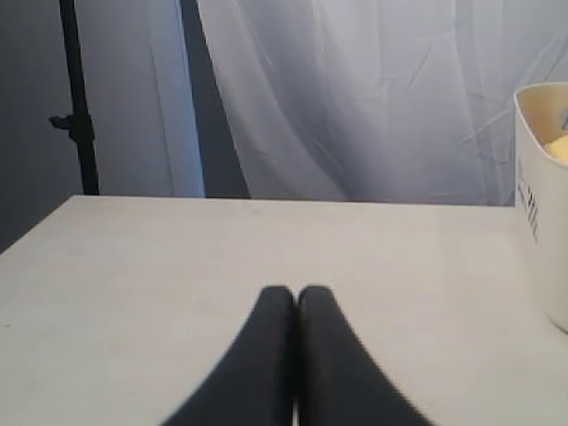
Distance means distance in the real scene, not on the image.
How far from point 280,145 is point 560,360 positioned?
613mm

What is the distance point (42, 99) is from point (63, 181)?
0.170 meters

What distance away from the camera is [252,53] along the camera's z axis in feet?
3.025

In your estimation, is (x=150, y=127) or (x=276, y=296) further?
(x=150, y=127)

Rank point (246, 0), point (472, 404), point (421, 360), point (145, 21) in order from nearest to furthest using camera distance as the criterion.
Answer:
point (472, 404), point (421, 360), point (246, 0), point (145, 21)

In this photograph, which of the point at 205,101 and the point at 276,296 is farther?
the point at 205,101

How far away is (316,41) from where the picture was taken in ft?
2.758

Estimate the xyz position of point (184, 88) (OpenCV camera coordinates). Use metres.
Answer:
(-0.170, -0.212, 1.063)

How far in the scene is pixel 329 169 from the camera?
100.2cm

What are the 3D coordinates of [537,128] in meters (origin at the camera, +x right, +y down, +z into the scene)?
(0.254, -0.085, 0.625)

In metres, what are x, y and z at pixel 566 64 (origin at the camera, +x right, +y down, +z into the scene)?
(0.342, -0.180, 0.752)

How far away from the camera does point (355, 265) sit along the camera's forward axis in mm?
606

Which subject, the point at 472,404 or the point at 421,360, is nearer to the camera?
the point at 472,404

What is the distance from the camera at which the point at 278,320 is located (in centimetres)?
10.1

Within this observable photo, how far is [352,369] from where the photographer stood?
0.088 meters

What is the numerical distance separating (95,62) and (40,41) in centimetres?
10.9

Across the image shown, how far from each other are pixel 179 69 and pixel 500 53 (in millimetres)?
528

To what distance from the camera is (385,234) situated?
0.656 meters

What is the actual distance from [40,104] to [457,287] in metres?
0.911

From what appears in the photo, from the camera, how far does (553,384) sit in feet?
1.475

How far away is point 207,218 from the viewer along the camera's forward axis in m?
0.719

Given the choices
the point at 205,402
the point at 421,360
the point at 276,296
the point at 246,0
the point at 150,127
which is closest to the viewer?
the point at 205,402

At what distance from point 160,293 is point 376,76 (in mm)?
428
